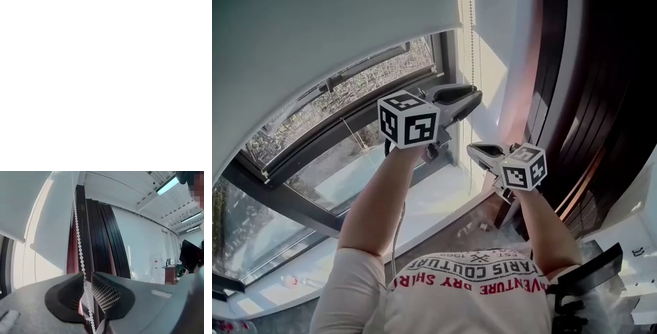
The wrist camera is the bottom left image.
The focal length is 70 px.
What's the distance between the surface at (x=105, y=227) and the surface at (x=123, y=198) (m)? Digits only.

1.75

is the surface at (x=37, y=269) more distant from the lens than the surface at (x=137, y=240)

No

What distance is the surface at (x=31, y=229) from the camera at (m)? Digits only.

0.18

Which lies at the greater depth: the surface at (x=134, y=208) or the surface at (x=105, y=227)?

surface at (x=134, y=208)

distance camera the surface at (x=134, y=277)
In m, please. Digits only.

1.75

